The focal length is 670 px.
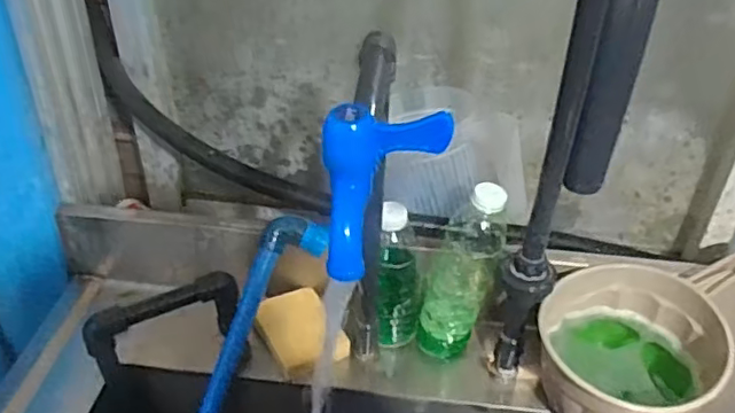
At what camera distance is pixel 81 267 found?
2.629 ft

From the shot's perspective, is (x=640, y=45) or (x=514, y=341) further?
(x=514, y=341)

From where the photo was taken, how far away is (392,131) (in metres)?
0.335

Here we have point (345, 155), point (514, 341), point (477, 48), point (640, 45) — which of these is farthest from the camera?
point (477, 48)

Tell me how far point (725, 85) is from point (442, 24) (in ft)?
1.010

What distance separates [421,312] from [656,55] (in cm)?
35.9

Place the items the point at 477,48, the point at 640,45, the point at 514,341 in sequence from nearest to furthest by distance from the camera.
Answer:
1. the point at 640,45
2. the point at 514,341
3. the point at 477,48

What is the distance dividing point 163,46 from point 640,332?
61.9 centimetres

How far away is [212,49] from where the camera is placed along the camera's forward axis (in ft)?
2.625

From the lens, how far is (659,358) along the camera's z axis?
68.3cm

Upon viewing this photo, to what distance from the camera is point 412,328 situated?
0.741 metres

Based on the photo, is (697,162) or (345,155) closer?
(345,155)

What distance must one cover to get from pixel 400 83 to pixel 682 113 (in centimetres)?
31.1

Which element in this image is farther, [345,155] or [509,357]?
[509,357]

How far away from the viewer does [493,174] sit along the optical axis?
27.63 inches

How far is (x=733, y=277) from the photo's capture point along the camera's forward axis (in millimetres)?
678

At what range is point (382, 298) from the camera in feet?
2.325

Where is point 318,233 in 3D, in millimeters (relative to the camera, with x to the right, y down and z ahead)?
(-51, 28, 701)

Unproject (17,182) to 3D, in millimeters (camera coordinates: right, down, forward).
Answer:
(-406, -27, 791)

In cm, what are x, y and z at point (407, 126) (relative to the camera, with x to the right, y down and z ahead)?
(2.0, -3.9, 33.3)

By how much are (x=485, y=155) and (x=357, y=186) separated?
36.5 centimetres

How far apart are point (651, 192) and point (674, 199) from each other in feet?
0.092

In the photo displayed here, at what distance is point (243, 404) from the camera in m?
0.753
